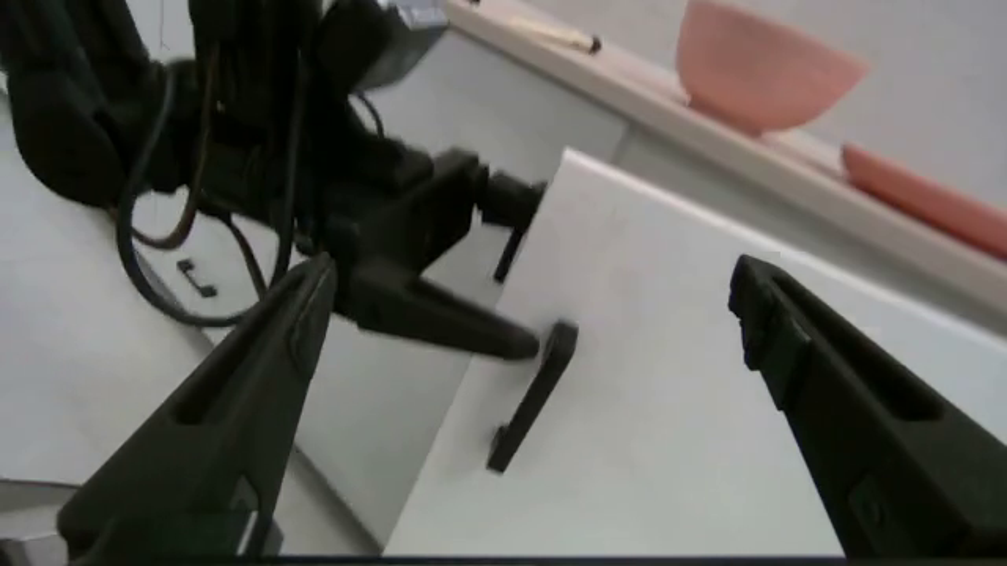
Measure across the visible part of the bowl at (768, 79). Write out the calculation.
Real span ≈ 12.3 cm
Opposite edges: (679, 44), (831, 105)
Span in the image = √((831 − 679)² + (105 − 44)²) = 164 px
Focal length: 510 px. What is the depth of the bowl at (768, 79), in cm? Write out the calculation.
Depth = focal length × real span / span in the image = 510 × 12.3 / 164 = 38.2 cm
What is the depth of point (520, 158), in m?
0.438
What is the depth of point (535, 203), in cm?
23.1
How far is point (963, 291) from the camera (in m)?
0.266
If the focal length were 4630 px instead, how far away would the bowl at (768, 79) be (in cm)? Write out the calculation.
Depth = focal length × real span / span in the image = 4630 × 12.3 / 164 = 347.2 cm
